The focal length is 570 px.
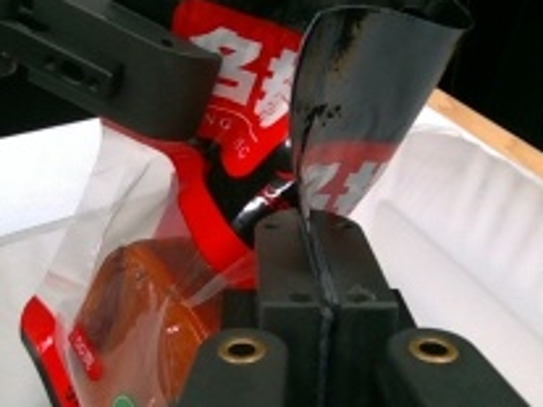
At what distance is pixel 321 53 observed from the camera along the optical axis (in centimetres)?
8.8

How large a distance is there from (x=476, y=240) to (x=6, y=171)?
28.7 centimetres

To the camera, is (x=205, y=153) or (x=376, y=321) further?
(x=205, y=153)

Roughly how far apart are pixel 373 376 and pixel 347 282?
0.045 feet

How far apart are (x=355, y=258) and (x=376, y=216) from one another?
0.192 metres

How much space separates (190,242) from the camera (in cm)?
12.3

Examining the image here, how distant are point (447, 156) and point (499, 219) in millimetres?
38

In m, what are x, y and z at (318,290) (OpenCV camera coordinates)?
(0.007, 0.012, 0.082)

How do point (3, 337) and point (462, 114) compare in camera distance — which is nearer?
point (3, 337)

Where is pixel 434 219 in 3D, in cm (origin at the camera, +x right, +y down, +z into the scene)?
(8.1, 0.8, 28.5)

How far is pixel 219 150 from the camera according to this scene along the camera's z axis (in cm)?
12.4

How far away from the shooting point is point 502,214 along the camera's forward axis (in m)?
0.255

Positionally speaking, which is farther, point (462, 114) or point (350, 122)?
point (462, 114)

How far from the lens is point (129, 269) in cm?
13.8

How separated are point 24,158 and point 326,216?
32.5 centimetres

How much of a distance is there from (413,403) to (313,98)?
2.00 inches

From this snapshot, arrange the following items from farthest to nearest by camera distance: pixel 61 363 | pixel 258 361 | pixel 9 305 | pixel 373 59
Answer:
1. pixel 9 305
2. pixel 61 363
3. pixel 373 59
4. pixel 258 361

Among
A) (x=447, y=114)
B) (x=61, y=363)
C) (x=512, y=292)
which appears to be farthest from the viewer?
(x=447, y=114)

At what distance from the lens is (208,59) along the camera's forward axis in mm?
116

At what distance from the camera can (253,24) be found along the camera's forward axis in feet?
0.389

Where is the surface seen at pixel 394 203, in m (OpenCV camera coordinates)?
(0.060, 0.000, 0.282)

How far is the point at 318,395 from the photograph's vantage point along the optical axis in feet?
0.261

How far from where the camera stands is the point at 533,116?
154.9cm
